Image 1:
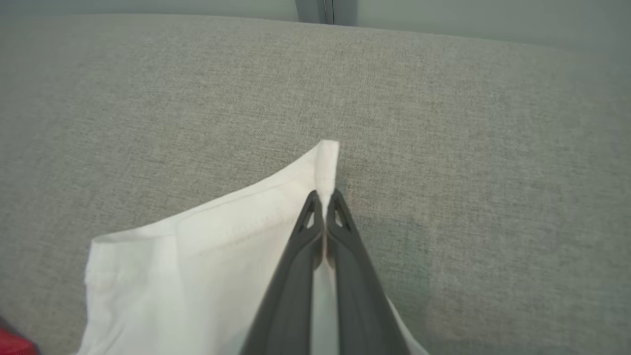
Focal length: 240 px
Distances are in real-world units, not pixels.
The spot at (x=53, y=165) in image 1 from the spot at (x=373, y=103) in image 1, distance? Close to 17.7 cm.
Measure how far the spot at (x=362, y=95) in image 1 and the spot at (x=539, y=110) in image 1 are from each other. Around 9.3 cm.
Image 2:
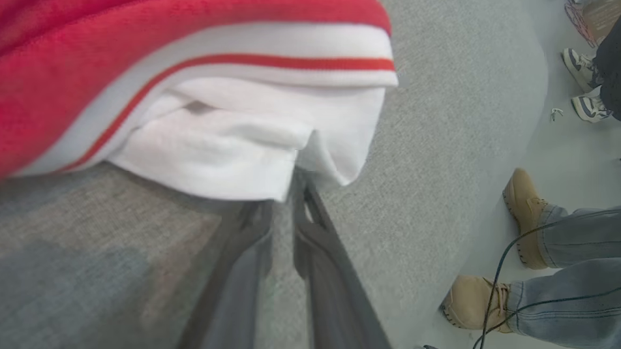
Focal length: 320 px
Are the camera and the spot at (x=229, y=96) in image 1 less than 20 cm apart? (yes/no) Yes.
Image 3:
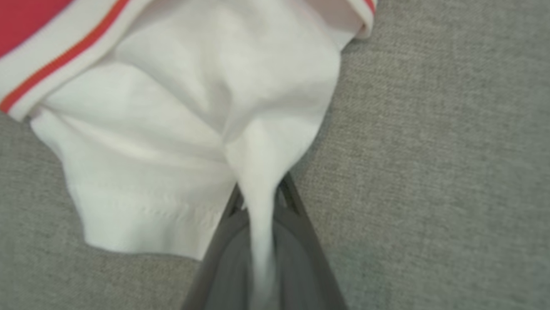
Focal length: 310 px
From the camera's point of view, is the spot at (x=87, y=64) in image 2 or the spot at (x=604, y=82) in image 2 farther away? It's the spot at (x=604, y=82) in image 2.
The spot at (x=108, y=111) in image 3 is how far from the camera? 8.9 cm, roughly.
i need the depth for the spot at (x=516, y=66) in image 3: It's roughly 10.1 cm from the lens.
